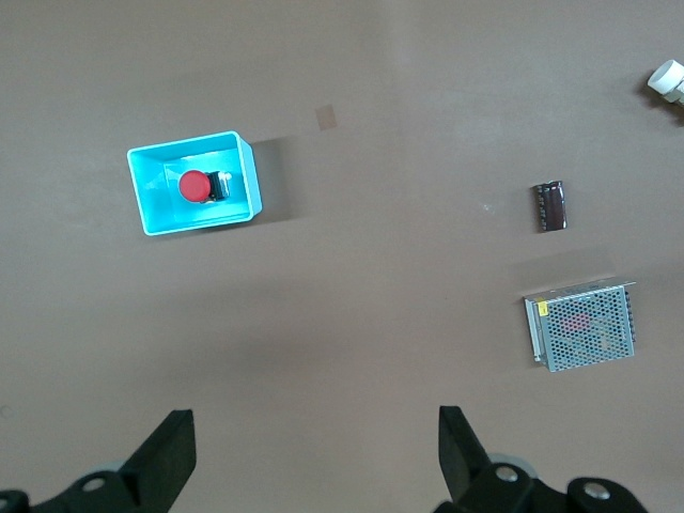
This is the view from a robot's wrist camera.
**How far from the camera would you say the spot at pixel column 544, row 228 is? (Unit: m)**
0.537 metres

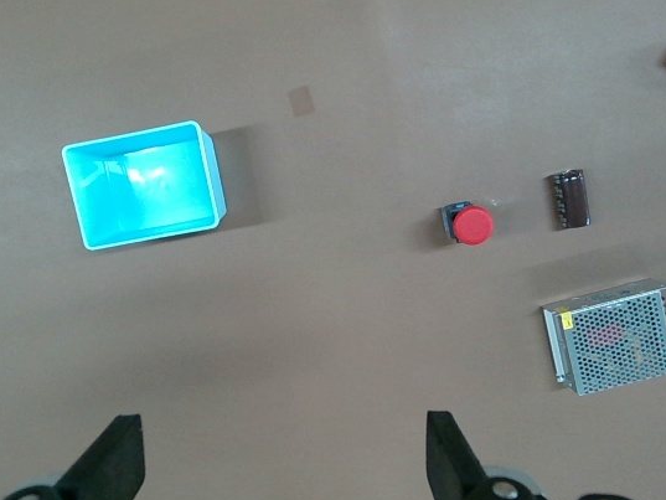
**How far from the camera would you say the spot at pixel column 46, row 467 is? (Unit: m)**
0.600 metres

